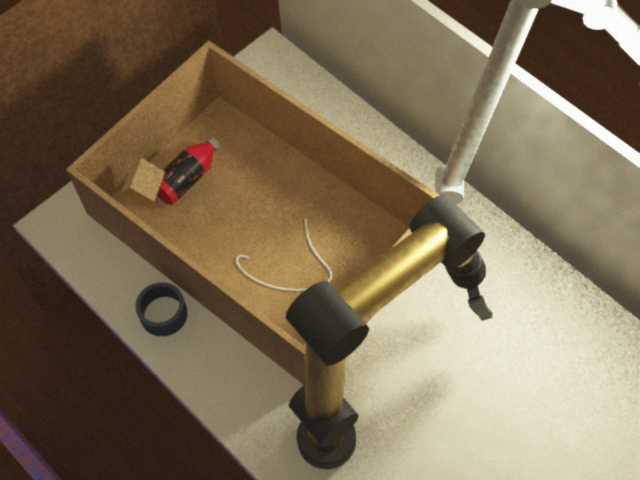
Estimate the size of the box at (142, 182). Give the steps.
True size ~ 8.1 cm
Opposite edges: (135, 201), (150, 163)
Size in pixels = sqrt((150 - 135)**2 + (201 - 163)**2) = 41 px
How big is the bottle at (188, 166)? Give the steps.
True size ~ 16.9 cm
Opposite edges: (158, 196), (216, 140)
Size in pixels = sqrt((216 - 158)**2 + (196 - 140)**2) = 81 px
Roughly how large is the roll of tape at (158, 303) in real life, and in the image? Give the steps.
True size ~ 10.4 cm
Opposite edges: (151, 284), (171, 334)
Size in pixels = sqrt((171 - 151)**2 + (334 - 284)**2) = 54 px
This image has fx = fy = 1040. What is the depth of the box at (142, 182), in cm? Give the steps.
Depth = focal length * true size / size in pixels = 1040 * 8.1 / 41 = 205.5 cm
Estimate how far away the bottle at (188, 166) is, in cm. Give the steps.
Depth = focal length * true size / size in pixels = 1040 * 16.9 / 81 = 217.0 cm
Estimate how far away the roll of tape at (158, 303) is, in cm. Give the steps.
Depth = focal length * true size / size in pixels = 1040 * 10.4 / 54 = 200.3 cm
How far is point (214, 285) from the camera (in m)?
1.860
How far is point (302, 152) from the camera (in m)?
2.178
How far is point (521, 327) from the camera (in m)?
1.977
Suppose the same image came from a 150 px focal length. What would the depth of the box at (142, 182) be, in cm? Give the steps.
Depth = focal length * true size / size in pixels = 150 * 8.1 / 41 = 29.6 cm
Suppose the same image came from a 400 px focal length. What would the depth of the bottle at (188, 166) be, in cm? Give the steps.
Depth = focal length * true size / size in pixels = 400 * 16.9 / 81 = 83.5 cm
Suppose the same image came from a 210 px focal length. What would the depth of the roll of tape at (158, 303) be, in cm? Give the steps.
Depth = focal length * true size / size in pixels = 210 * 10.4 / 54 = 40.4 cm
